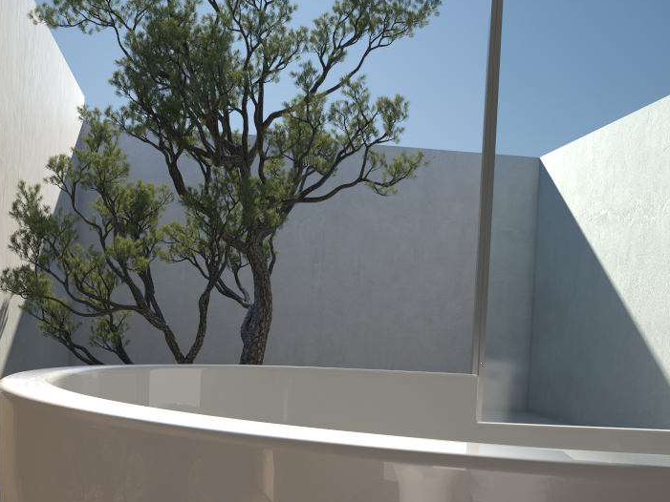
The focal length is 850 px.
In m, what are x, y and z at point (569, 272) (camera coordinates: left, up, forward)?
(-0.84, -0.08, 3.10)

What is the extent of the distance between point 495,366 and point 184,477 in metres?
2.66

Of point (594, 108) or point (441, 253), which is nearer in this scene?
point (594, 108)

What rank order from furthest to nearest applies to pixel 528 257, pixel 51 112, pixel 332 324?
pixel 332 324
pixel 51 112
pixel 528 257

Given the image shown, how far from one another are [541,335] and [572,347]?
0.12 m

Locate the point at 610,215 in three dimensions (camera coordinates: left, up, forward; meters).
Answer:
(-1.00, 0.13, 3.14)

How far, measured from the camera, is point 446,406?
127cm

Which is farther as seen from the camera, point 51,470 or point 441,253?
point 441,253

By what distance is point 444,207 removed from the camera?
9.16 meters

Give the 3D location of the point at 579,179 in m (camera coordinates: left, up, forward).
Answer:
(-0.88, 0.25, 3.14)

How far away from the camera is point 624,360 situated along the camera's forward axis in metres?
3.11

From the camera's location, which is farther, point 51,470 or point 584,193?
point 584,193

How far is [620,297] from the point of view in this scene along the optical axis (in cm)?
312

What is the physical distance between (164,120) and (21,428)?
4.68 m

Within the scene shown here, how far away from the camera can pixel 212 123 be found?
215 inches

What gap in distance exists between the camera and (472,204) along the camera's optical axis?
921 cm

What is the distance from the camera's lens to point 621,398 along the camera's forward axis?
3.09 metres

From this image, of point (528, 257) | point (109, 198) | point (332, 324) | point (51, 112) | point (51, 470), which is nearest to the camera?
point (51, 470)

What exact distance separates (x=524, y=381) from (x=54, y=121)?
524cm

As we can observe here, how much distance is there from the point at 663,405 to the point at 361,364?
19.2ft

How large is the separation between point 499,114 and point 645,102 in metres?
0.56

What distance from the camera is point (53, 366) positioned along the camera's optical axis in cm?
749

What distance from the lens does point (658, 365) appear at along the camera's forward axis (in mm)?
3126
